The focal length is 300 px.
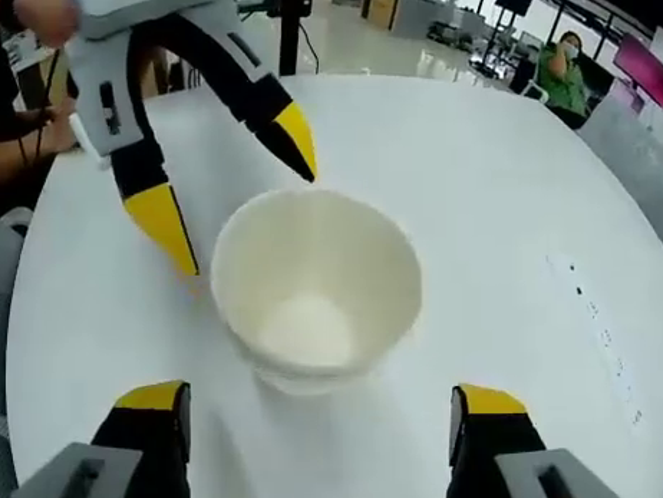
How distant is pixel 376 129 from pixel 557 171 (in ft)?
1.219

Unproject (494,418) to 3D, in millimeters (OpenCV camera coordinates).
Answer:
(51, 52, 72)

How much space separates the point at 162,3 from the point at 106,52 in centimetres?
3.5

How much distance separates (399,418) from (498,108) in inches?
26.20

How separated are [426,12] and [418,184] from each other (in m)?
4.632

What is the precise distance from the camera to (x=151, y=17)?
0.298 feet

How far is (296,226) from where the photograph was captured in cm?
13.1

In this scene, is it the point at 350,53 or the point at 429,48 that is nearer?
the point at 350,53

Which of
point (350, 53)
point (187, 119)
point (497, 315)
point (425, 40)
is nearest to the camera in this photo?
point (497, 315)

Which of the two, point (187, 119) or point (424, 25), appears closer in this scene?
point (187, 119)

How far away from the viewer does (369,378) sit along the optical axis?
19.4 cm

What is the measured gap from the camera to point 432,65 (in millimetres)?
2890

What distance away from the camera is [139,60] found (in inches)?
4.57

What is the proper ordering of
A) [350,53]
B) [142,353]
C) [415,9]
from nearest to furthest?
[142,353] → [350,53] → [415,9]

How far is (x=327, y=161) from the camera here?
0.324 metres

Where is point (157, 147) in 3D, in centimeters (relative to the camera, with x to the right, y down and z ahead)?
(-7.8, -4.5, 11.2)

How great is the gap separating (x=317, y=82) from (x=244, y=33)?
1.204 feet

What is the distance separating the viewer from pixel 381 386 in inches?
7.54

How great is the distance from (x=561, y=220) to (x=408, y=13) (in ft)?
14.419

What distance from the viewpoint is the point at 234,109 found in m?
0.151

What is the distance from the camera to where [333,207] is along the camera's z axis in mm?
127

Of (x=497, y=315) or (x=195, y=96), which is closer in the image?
(x=497, y=315)

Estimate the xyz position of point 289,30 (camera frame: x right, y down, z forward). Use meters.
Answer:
(-0.074, -0.403, 0.444)
